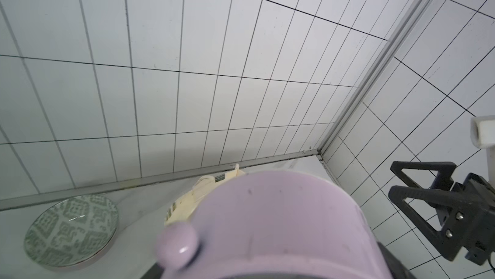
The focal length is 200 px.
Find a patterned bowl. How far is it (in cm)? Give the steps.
Position in the image: (72, 231)
Edges: (58, 203), (86, 259)
Apparent size = √((86 − 58)² + (259 − 203)²) = 63 px
True size ≈ 11.3 cm
Distance from the camera = focal length × true size / apparent size = 200 × 11.3 / 63 = 35.9 cm
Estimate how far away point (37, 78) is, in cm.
32.6
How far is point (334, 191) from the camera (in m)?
0.09
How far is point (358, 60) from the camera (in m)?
0.64
